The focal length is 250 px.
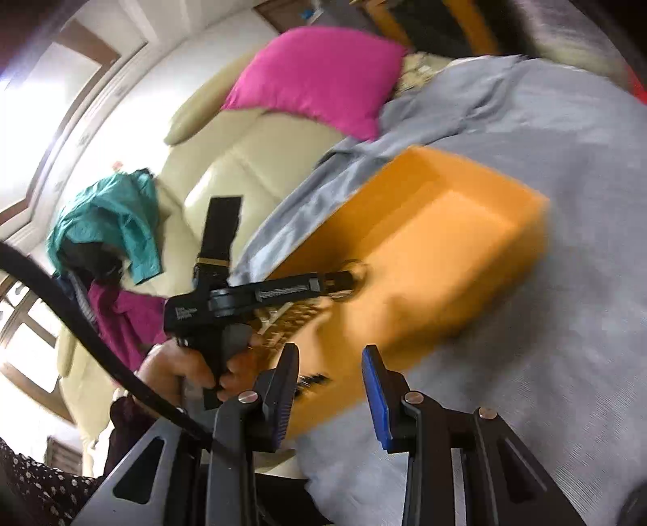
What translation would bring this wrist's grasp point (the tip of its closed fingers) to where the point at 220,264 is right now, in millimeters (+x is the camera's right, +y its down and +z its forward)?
(-81, -52, 45)

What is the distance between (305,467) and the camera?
0.208m

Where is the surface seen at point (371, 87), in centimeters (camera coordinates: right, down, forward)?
(9.5, -43.1, 41.0)

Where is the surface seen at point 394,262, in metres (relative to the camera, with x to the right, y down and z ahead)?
(0.074, -0.024, 0.267)

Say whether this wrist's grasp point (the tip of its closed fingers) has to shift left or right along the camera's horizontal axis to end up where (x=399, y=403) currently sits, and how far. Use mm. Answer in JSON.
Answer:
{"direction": "right", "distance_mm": 25}

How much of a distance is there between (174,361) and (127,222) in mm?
734

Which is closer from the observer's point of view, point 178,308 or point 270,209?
point 178,308

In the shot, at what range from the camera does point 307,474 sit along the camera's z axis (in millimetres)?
199

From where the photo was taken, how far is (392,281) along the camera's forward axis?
0.837 feet

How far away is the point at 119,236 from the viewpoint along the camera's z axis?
0.602 meters

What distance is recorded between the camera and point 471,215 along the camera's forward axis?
0.749ft

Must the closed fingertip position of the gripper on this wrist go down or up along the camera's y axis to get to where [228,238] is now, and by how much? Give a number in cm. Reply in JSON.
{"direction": "up", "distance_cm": 7.2}

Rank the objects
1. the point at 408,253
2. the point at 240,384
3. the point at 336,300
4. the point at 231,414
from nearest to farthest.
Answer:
the point at 231,414 → the point at 240,384 → the point at 408,253 → the point at 336,300

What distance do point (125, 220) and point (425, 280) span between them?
872 mm

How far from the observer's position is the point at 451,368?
0.539ft

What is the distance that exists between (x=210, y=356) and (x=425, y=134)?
19.12 inches

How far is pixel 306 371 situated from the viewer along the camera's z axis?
0.268 meters

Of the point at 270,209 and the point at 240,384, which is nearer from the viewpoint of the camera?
the point at 240,384

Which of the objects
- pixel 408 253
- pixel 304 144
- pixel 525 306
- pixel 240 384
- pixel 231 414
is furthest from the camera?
pixel 304 144

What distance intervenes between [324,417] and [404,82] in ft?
2.241

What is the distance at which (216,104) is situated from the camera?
1.744ft

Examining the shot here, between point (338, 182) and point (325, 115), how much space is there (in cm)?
15.1

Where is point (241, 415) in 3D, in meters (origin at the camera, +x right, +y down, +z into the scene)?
(-0.027, 0.041, 0.067)

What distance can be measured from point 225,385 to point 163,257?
2.193 feet

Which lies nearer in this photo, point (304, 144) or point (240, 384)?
point (240, 384)

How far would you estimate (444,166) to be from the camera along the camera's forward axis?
0.242 m

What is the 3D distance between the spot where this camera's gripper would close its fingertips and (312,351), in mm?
157
